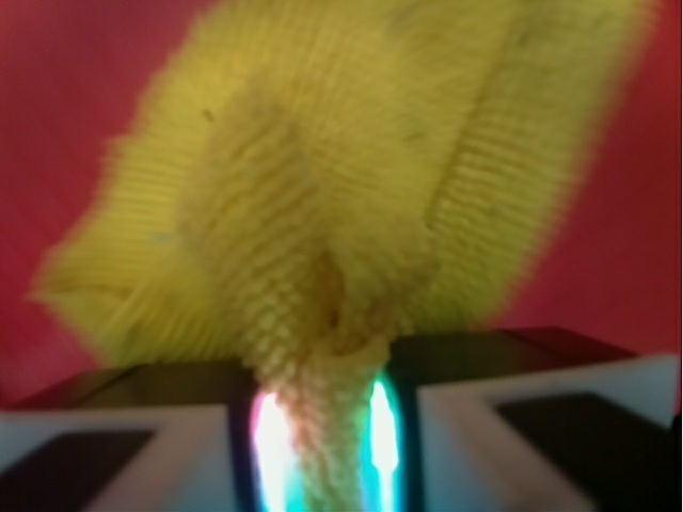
please estimate depth for pixel (x=638, y=307)
Report lengths in meters.
0.087
please estimate depth for pixel (x=635, y=175)
Report lengths in meters.
0.080
please estimate depth for pixel (x=588, y=258)
Report lengths in meters.
0.085
